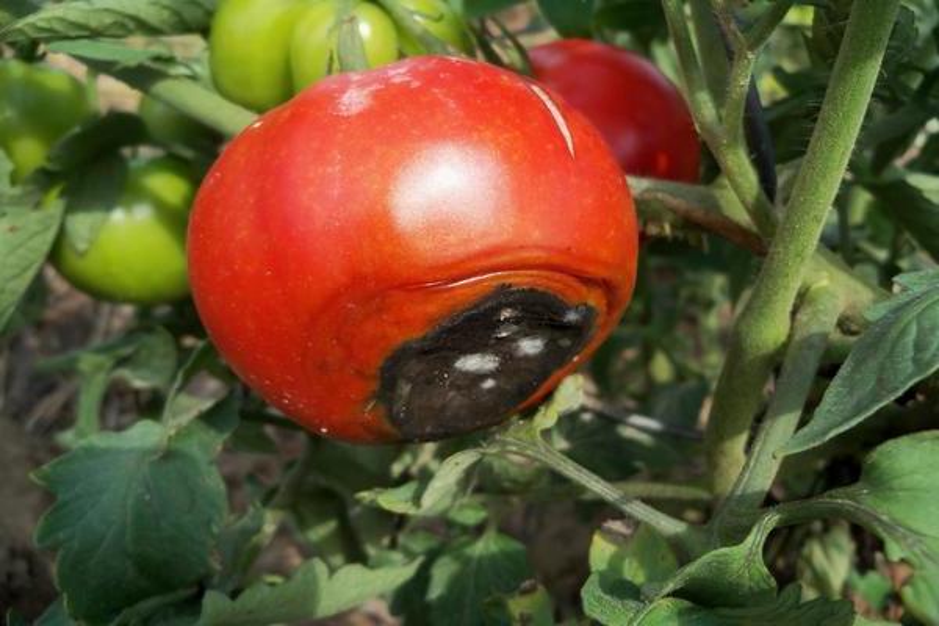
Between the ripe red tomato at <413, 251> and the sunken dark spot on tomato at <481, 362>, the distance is 3.2 cm.
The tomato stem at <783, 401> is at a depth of 33.1 cm.
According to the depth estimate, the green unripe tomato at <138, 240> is 42.8 cm from the camera.
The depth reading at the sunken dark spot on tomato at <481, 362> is 33.9 cm.
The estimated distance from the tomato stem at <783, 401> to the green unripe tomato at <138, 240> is 16.3 cm.
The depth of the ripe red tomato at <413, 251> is 31.5 cm.
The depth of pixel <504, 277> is 32.2 cm.
